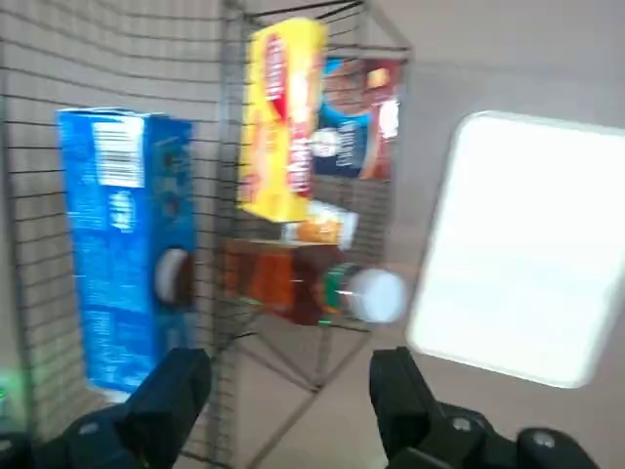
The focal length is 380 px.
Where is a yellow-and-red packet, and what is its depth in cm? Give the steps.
Position in the image: (285, 56)
Edge pixels: (271, 220), (289, 20)
Span in pixels = sqrt((289 - 271)^2 + (220 - 20)^2) = 201 px
True span ≈ 20.0 cm
Distance from the camera = focal length * true span / span in pixels = 380 * 20.0 / 201 = 37.8 cm
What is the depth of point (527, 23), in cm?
49.1
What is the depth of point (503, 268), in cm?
55.8
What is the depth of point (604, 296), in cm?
53.3
